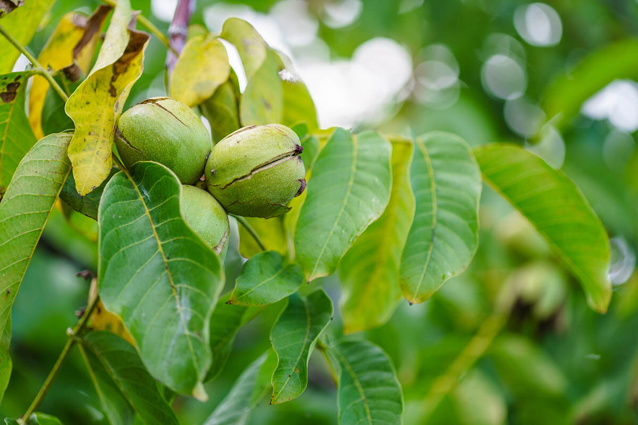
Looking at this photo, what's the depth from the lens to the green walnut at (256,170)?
I'd estimate 37 centimetres.
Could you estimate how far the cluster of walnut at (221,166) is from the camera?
I'd estimate 37 centimetres.
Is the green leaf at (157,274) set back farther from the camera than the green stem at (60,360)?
No.
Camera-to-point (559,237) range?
That's 49 centimetres.
